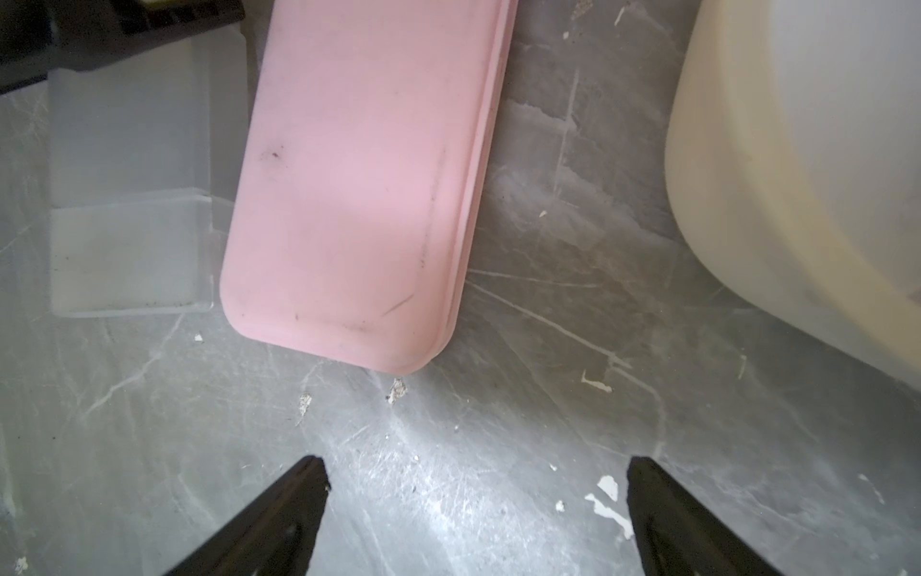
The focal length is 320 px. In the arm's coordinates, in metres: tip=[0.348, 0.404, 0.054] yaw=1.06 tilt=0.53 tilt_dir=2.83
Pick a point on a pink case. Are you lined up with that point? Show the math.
Pink case: at (382, 77)
Going straight down, the gripper lands at: (481, 420)
Offset right in the picture ≈ -0.035 m
Offset up in the picture ≈ 0.125 m
Picture right, in the arm's axes = (cos(yaw), sin(yaw)) = (cos(1.06), sin(1.06)) = (0.489, 0.872)
Picture up, in the arm's axes = (-sin(yaw), cos(yaw)) = (-0.872, 0.489)
Move = offset right × picture right + offset up × picture up = -0.035 × (0.489, 0.872) + 0.125 × (-0.872, 0.489) = (-0.126, 0.031) m
New position = tip + move = (0.348, 0.404) + (-0.126, 0.031) = (0.222, 0.435) m
Distance to move = √((-0.126)² + 0.031²) = 0.130 m
Lined up (within 0.02 m)? 0.130 ≥ 0.02, so no
